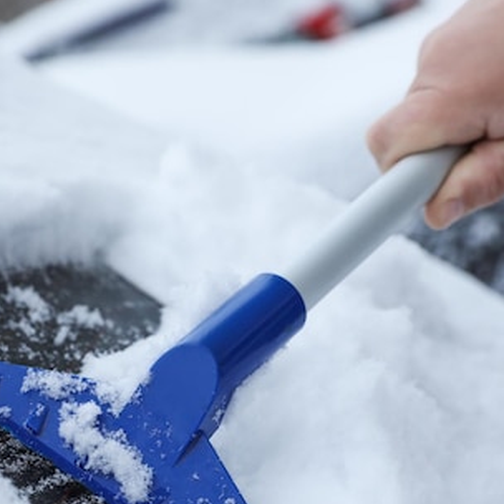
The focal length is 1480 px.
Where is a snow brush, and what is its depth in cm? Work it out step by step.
Position in the image: (198, 387)
Opposite edges: (88, 486), (456, 158)
Size in pixels = sqrt((456 - 88)^2 + (486 - 158)^2) = 493 px
Real size ≈ 18.0 cm
Depth = focal length * real size / size in pixels = 1480 * 18.0 / 493 = 54.0 cm
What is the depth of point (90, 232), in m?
0.667
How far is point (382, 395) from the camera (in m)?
0.566
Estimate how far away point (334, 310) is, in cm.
62.5
